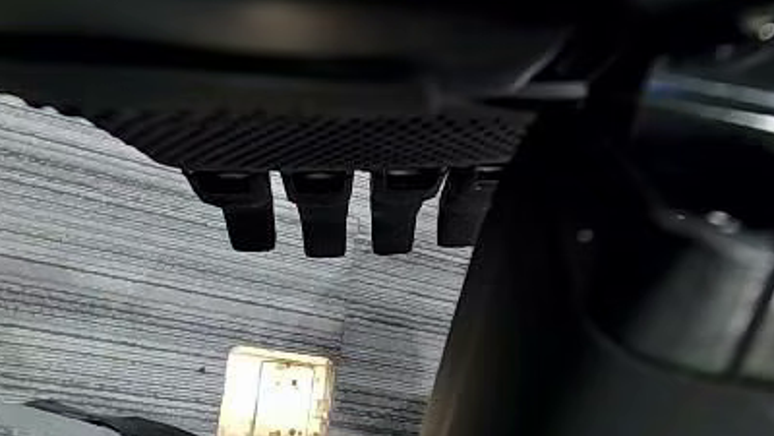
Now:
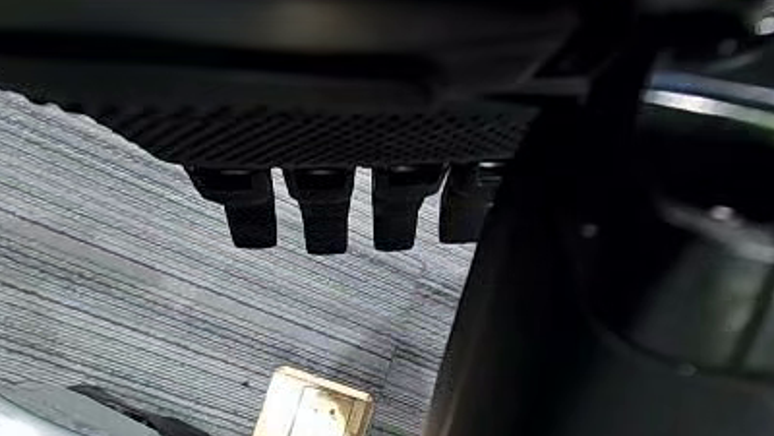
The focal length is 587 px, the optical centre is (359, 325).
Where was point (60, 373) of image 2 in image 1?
[10, 392]
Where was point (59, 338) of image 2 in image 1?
[0, 358]
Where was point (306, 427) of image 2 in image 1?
[271, 401]
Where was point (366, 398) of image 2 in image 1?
[325, 362]
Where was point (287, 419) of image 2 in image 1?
[250, 397]
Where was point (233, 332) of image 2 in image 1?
[180, 321]
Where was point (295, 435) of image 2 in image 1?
[261, 411]
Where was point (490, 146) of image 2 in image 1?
on the gripper
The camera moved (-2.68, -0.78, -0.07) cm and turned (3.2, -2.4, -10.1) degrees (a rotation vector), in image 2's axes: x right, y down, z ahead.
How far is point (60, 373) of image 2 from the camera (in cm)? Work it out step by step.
Same point in image 1: (10, 392)
Lens distortion: small
Corrected for the turn = (10, 392) rotated by (-3.2, 2.4, 10.1) degrees = (32, 364)
Disparity in x = 32 − 60 = -28 px
Pixels from centre = 32 − 359 = -327 px
Depth = (focal length × move right − pixels from centre × move ahead) ÷ disparity = (587 × (-2.68) − (-327) × (-0.07)) ÷ (-28) = (-1573.16 − 22.89) ÷ (-28) = -1596.05 ÷ (-28) = 57.0 cm
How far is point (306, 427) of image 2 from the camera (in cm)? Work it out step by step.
Same point in image 1: (271, 401)
Lens distortion: small
Corrected for the turn = (271, 401) rotated by (-3.2, 2.4, 10.1) degrees = (280, 419)
Disparity in x = 280 − 306 = -26 px
Pixels from centre = 280 − 359 = -79 px
Depth = (focal length × move right − pixels from centre × move ahead) ÷ disparity = (587 × (-2.68) − (-79) × (-0.07)) ÷ (-26) = (-1573.16 − 5.53) ÷ (-26) = -1578.69 ÷ (-26) = 60.7 cm
